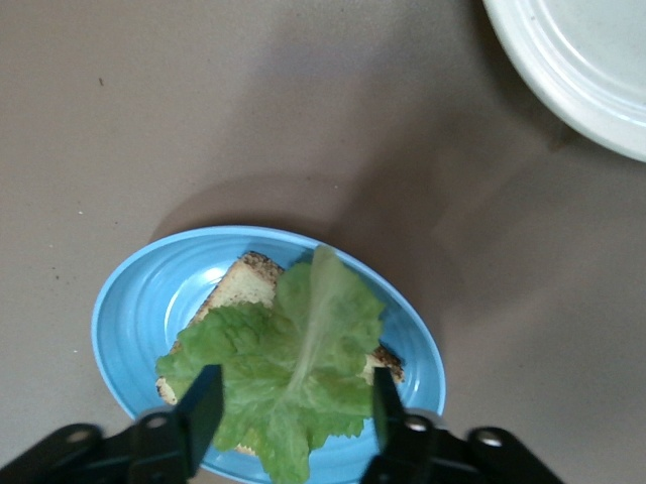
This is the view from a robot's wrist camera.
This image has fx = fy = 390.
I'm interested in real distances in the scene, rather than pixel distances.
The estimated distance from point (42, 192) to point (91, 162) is 3.8 cm.
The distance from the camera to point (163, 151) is 18.7 cm.
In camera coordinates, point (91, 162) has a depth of 19.5 cm.
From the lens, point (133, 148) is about 18.8 cm away.
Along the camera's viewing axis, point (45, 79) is 17.9 cm out.
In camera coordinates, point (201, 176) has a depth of 19.0 cm.
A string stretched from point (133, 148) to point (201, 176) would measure 3.5 cm.
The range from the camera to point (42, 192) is 20.8 cm.
